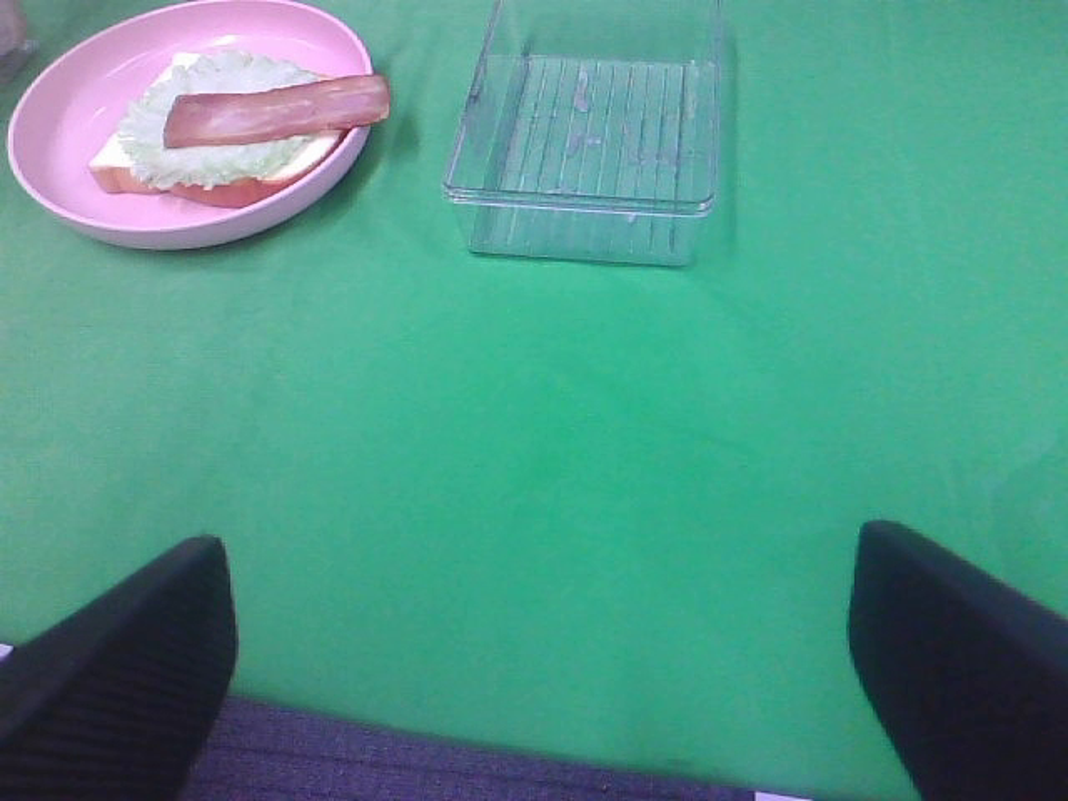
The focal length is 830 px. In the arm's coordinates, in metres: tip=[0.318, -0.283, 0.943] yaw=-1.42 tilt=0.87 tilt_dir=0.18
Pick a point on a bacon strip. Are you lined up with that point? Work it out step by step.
Bacon strip: pixel (336, 104)
Where the gripper would land if lowered straight down: (534, 735)
Offset right in the picture: about -0.104 m
Offset up in the picture: about 0.307 m
Picture right, in the arm's axes = (cos(yaw), sin(yaw)) = (cos(-1.42), sin(-1.42)) = (0.150, -0.989)
Picture up, in the arm's axes = (-sin(yaw), cos(yaw)) = (0.989, 0.150)
Move = offset right * picture right + offset up * picture up = -0.104 * (0.150, -0.989) + 0.307 * (0.989, 0.150) = (0.288, 0.149) m
New position = tip + move = (0.318, -0.283) + (0.288, 0.149) = (0.606, -0.134) m
Distance to move = sqrt(0.288^2 + 0.149^2) = 0.324 m
Lined up (within 0.02 m)? 0.324 >= 0.02, so no
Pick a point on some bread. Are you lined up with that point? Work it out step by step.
Bread: pixel (112, 174)
Where the gripper would land if lowered straight down: (534, 735)
Offset right in the picture: about -0.225 m
Offset up in the picture: about 0.279 m
Picture right, in the arm's axes = (cos(yaw), sin(yaw)) = (cos(-1.42), sin(-1.42)) = (0.150, -0.989)
Picture up, in the arm's axes = (-sin(yaw), cos(yaw)) = (0.989, 0.150)
Move = offset right * picture right + offset up * picture up = -0.225 * (0.150, -0.989) + 0.279 * (0.989, 0.150) = (0.242, 0.264) m
New position = tip + move = (0.318, -0.283) + (0.242, 0.264) = (0.560, -0.019) m
Distance to move = sqrt(0.242^2 + 0.264^2) = 0.358 m
Lined up (within 0.02 m)? 0.358 >= 0.02, so no
